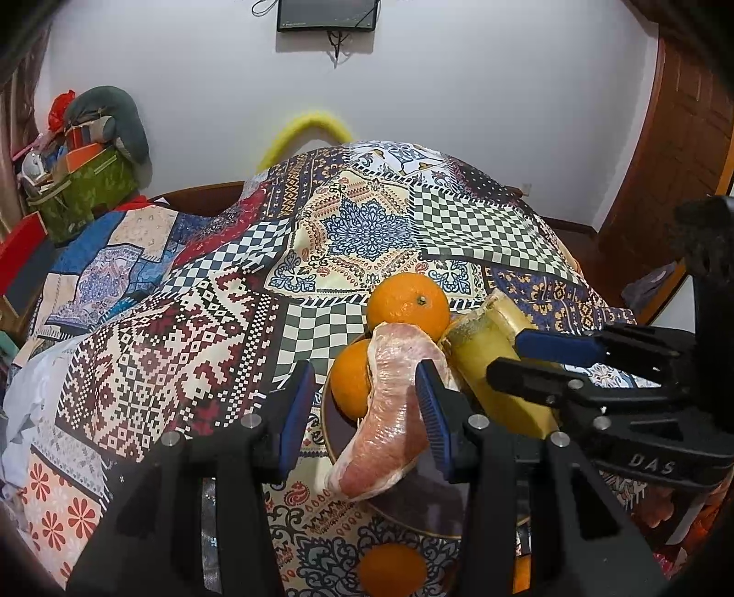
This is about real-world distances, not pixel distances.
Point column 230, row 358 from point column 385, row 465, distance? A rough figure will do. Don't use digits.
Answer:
One hundred thirty-eight millimetres.
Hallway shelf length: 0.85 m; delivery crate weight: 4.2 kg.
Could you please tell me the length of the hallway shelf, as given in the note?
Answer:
0.85 m
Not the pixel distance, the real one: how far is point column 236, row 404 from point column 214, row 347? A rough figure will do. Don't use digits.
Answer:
Forty-eight millimetres.
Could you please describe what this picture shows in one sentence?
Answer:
Black gripper jaws reach toward a plate of fruit, including oranges and a peeled pink citrus segment, set on a patchwork-patterned cloth in a room with a pale wall.
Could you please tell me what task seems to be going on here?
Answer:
A gripper seems to be picking up or placing fruit on a plate.
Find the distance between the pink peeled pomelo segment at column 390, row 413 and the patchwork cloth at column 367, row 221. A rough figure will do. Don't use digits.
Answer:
Three hundred two millimetres.
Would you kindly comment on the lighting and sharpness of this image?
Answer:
The room is evenly lit and the scene is mostly clear, with dark, rounded corners around the frame.
